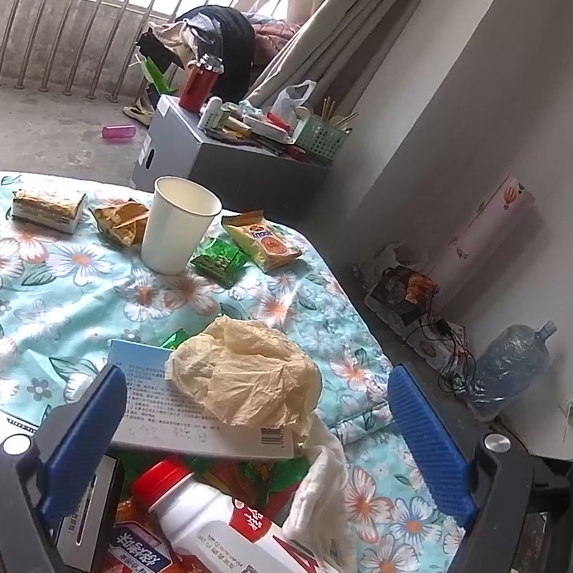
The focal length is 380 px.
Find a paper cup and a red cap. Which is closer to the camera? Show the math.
Paper cup: at (177, 224), depth ≈ 35.3 cm
Red cap: at (161, 485), depth ≈ 19.4 cm
Depths: 19.4 < 35.3
Closer: red cap
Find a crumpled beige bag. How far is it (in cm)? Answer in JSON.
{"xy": [251, 376], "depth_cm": 24.4}
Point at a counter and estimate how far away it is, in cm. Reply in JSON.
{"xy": [24, 303], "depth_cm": 27.4}
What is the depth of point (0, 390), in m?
0.213
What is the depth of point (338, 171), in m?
1.456
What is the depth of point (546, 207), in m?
1.295
